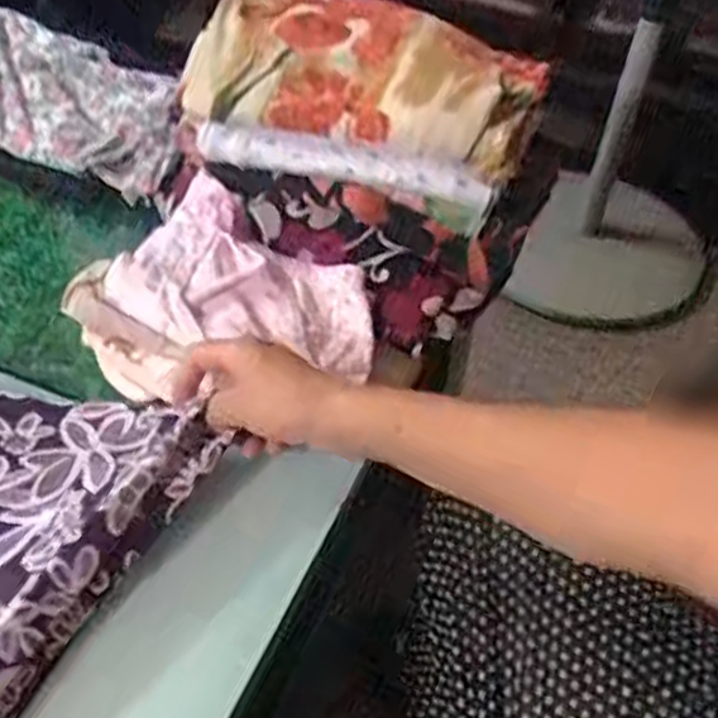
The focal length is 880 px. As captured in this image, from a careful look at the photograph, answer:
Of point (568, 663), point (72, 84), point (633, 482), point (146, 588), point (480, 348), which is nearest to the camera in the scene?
point (633, 482)

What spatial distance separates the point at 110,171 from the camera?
0.769 metres

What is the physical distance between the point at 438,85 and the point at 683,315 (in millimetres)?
860

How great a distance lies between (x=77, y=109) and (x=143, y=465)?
46.3 centimetres

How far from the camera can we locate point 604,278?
133.4 centimetres

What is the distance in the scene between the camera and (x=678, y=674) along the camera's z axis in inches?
19.95

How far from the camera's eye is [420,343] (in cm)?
65.9

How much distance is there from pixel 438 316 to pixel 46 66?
0.497m

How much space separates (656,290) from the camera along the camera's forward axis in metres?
1.322

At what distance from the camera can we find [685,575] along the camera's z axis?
0.396m

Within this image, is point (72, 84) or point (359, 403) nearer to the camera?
point (359, 403)

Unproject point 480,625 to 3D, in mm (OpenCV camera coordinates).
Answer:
(80, 174, 568)

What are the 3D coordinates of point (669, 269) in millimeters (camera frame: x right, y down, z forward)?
(471, -135, 1354)

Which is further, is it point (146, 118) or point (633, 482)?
point (146, 118)

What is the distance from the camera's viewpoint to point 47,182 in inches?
32.36

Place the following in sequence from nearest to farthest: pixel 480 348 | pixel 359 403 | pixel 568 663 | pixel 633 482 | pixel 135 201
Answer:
1. pixel 633 482
2. pixel 359 403
3. pixel 568 663
4. pixel 135 201
5. pixel 480 348

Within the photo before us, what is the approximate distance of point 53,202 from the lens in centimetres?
80.9

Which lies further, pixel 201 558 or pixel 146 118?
pixel 146 118

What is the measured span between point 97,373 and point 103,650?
0.659ft

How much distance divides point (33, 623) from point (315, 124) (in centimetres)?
39.8

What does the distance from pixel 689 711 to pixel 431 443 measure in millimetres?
215

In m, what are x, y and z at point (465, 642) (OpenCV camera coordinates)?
(0.070, 0.187, 0.572)

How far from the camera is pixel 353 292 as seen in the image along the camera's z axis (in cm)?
66.5
